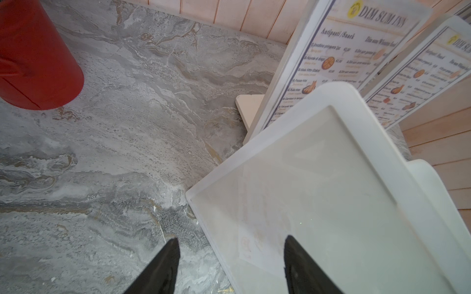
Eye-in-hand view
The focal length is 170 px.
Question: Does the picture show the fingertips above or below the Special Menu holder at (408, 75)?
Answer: below

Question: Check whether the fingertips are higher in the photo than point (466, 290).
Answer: yes

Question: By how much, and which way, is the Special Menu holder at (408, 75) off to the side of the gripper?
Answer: 0.292 m right

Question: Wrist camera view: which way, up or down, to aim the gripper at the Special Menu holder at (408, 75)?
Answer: up

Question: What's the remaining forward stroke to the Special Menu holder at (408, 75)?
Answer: approx. 0.233 m

